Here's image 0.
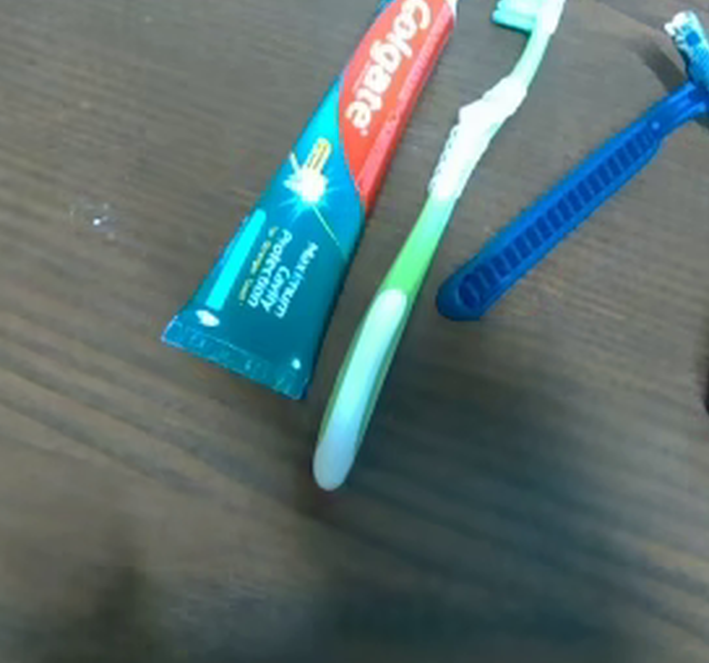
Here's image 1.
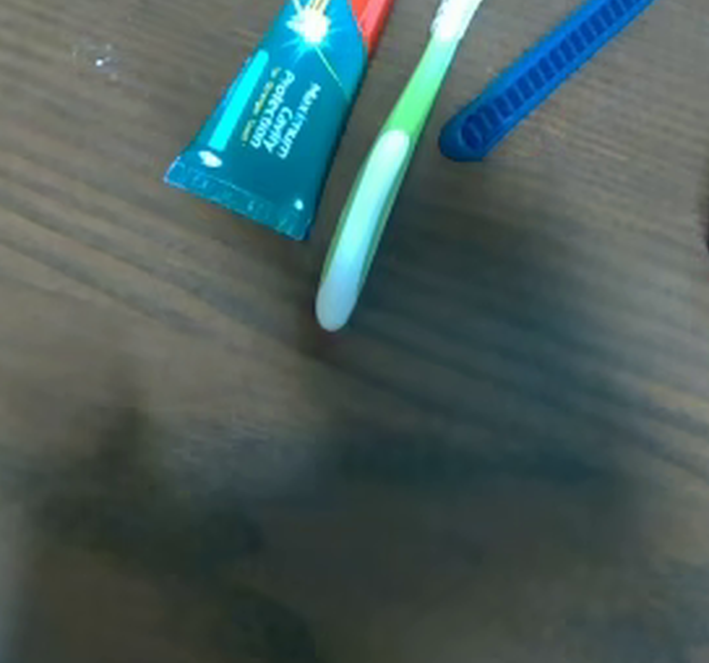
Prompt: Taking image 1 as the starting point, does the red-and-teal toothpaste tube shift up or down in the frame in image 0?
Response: down

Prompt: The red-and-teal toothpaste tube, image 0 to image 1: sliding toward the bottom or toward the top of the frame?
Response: toward the top

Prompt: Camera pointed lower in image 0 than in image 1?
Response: no

